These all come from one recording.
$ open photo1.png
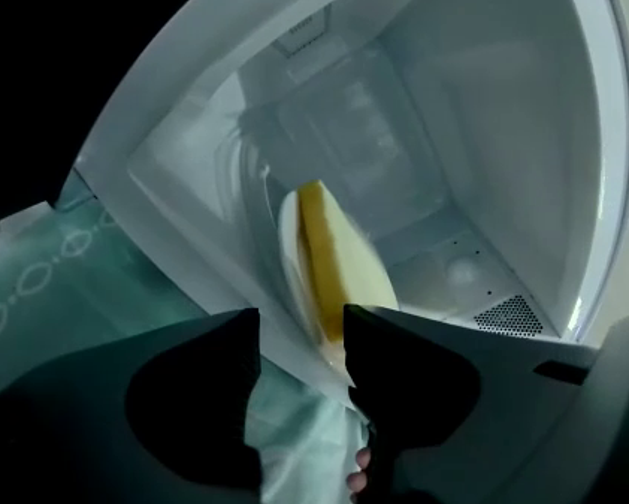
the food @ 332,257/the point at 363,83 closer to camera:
the food @ 332,257
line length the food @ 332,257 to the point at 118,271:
11.0 cm
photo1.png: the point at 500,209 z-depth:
21.0 cm
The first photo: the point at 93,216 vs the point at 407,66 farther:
the point at 407,66
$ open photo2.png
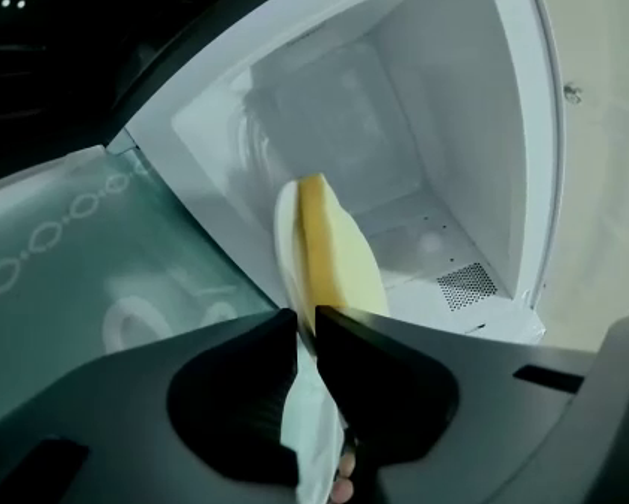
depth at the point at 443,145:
25.4 cm
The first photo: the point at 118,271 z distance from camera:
9.0 cm
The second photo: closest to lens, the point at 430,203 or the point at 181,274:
the point at 181,274
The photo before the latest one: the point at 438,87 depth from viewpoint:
18.2 cm
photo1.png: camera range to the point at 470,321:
21.3 cm
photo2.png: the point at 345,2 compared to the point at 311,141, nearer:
the point at 345,2
